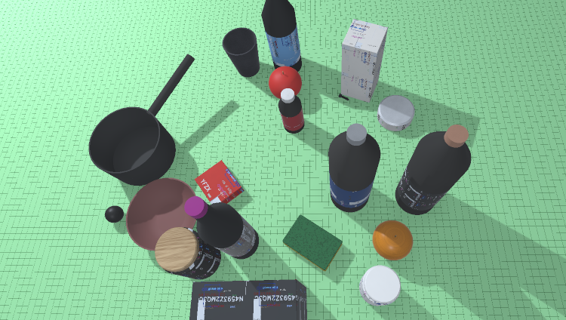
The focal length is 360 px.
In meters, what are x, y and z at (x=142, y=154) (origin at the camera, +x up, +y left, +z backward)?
(0.014, 0.356, -0.935)

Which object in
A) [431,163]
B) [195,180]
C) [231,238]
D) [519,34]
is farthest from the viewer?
[519,34]

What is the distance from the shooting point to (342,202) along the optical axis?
0.754 meters

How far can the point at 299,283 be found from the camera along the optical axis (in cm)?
61.1

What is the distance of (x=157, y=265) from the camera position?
824 millimetres

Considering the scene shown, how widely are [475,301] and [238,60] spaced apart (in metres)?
0.748

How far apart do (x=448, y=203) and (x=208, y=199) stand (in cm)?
53.5

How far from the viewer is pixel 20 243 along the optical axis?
0.890 metres

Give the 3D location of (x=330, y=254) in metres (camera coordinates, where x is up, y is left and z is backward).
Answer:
(-0.196, -0.100, -0.753)

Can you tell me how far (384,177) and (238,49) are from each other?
1.656ft

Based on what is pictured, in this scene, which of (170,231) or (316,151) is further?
(316,151)

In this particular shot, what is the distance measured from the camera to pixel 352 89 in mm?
888

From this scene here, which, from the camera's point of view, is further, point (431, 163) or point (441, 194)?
point (441, 194)

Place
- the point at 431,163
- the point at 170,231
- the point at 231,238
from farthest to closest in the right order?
the point at 170,231, the point at 231,238, the point at 431,163

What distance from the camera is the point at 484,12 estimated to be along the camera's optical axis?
968mm

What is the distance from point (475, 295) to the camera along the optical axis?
28.06 inches

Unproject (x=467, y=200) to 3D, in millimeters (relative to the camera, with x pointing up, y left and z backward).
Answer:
(-89, -405, -785)

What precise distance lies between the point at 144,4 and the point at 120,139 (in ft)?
1.545

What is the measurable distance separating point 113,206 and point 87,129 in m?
0.265

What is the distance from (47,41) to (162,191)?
676 mm

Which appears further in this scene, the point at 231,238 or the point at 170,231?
the point at 170,231

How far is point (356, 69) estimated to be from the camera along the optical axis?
0.810 m

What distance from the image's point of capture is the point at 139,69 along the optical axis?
1049 millimetres
